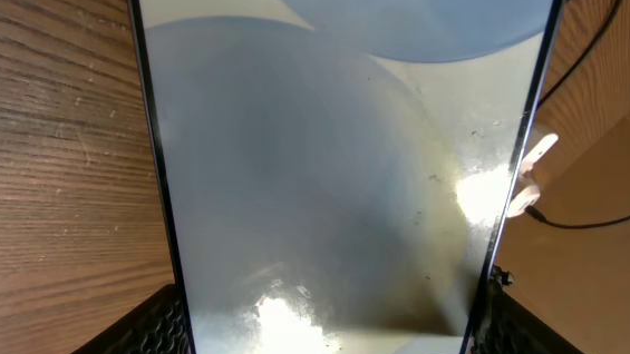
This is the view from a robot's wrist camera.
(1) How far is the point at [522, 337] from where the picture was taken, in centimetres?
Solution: 7.1 cm
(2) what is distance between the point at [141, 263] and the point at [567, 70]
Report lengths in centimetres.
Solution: 42.0 cm
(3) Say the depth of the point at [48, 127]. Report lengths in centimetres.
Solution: 13.1 cm
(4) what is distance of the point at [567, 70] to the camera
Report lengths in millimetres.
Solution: 364 mm
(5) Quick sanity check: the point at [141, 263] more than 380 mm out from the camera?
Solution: no
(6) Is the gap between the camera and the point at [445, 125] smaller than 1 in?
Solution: no
